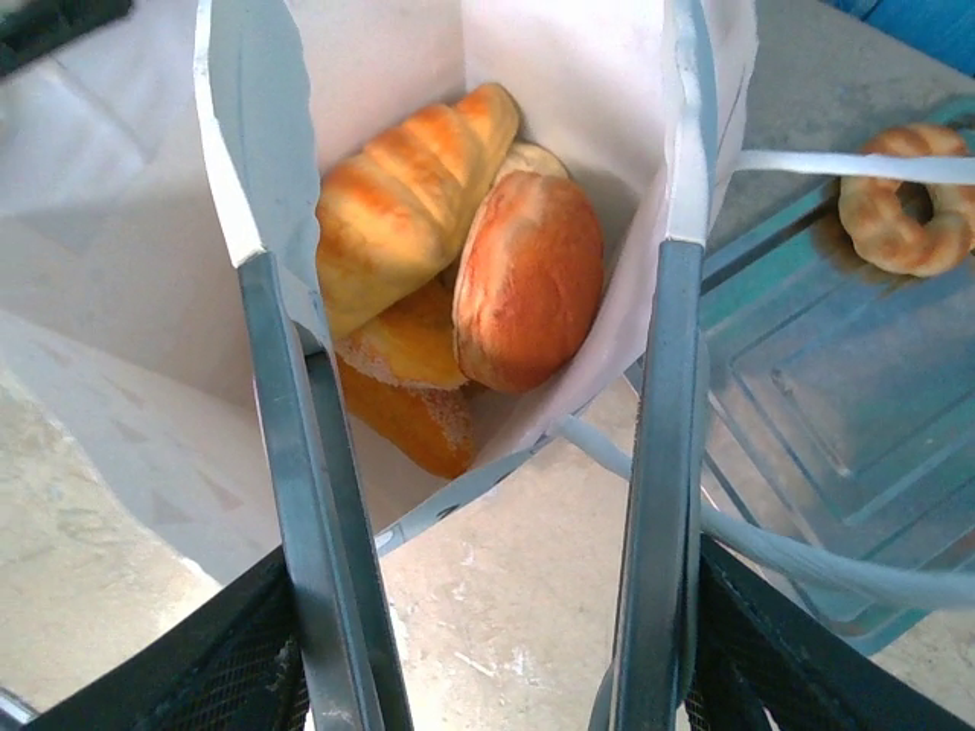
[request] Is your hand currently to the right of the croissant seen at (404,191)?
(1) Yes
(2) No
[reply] 1
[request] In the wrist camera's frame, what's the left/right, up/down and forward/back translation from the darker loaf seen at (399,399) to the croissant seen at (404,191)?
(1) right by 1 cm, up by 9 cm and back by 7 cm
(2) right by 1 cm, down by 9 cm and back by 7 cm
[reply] 1
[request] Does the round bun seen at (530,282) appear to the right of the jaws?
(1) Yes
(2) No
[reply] 1
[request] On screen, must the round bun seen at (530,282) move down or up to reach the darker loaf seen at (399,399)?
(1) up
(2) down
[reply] 2
